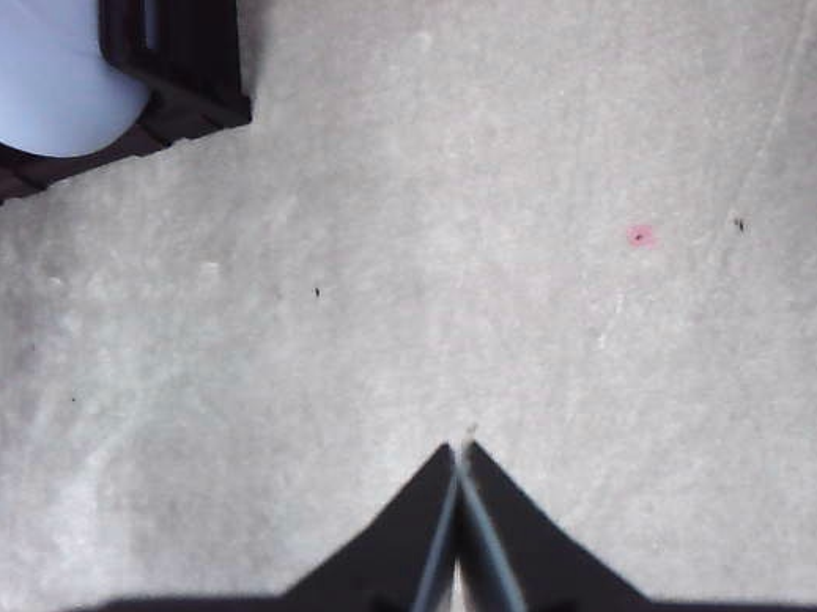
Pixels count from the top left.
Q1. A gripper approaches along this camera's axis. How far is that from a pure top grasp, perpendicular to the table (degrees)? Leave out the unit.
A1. 30

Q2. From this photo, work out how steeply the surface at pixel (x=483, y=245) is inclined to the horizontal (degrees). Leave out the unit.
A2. 0

